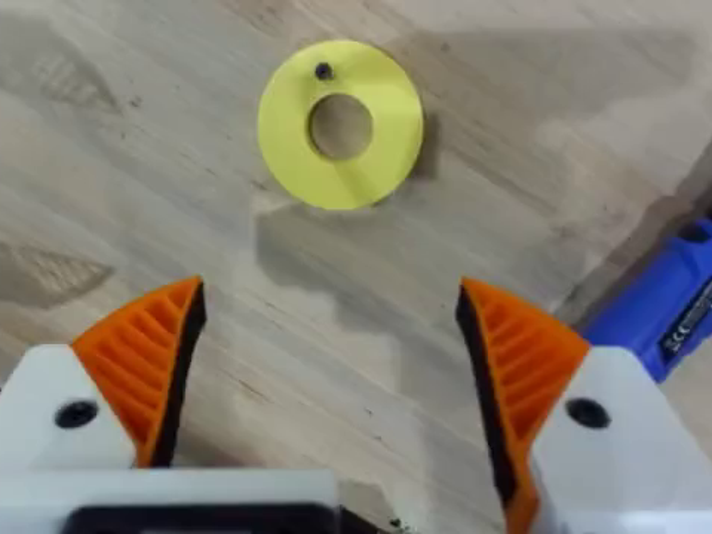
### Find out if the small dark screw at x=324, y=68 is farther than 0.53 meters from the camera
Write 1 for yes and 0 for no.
0

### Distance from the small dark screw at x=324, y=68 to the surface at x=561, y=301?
approximately 0.194 meters

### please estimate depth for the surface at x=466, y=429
approximately 0.371 meters

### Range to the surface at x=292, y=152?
approximately 0.294 meters

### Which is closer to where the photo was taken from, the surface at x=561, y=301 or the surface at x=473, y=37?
the surface at x=473, y=37

